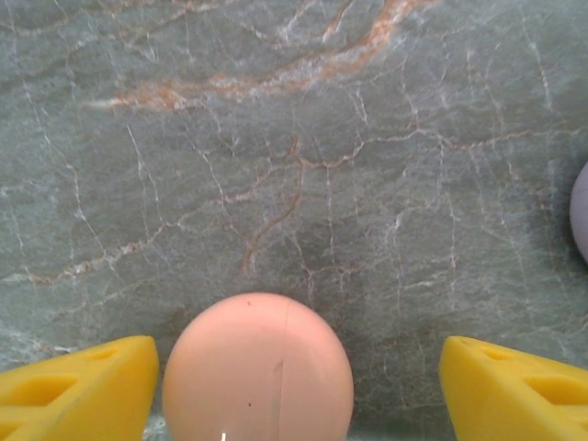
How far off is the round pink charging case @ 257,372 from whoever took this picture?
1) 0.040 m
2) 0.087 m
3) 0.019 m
2
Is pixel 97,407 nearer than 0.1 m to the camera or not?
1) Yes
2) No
1
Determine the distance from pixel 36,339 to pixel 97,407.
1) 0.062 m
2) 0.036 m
1
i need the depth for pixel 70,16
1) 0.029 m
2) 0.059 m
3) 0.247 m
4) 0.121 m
4
